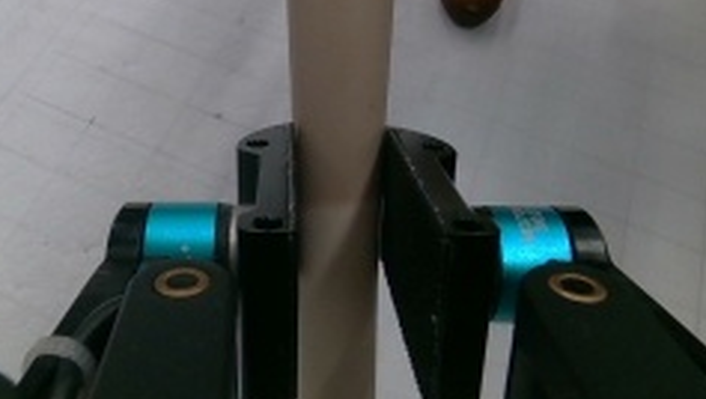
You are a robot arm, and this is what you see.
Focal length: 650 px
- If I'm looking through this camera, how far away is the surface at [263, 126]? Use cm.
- about 20.6 centimeters
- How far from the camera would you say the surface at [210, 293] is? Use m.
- about 0.065 meters
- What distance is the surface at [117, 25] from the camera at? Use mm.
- about 215 millimeters
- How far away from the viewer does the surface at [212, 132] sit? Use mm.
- about 202 millimeters
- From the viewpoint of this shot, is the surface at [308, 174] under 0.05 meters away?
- no
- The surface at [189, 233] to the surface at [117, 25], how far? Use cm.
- about 16.7 centimeters
